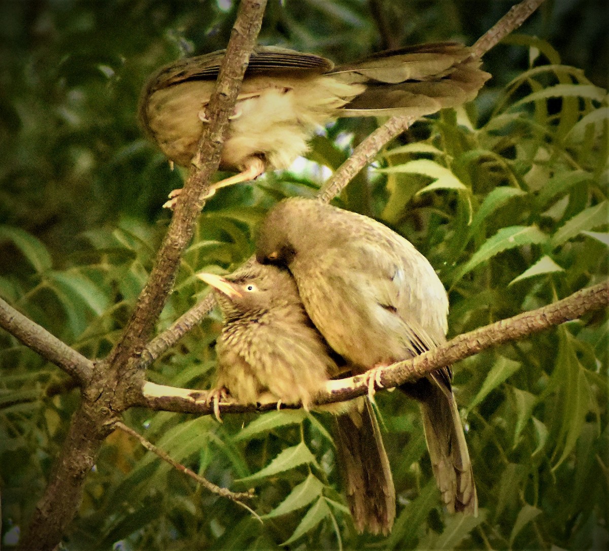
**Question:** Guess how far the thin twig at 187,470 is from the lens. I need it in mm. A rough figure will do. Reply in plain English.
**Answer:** The thin twig at 187,470 is at a depth of 672 mm.

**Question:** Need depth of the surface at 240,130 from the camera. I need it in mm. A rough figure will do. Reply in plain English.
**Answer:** The distance from the camera to the surface at 240,130 is 732 mm.

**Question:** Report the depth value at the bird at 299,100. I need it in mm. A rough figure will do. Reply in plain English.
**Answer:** The estimated depth of the bird at 299,100 from the camera is 754 mm.

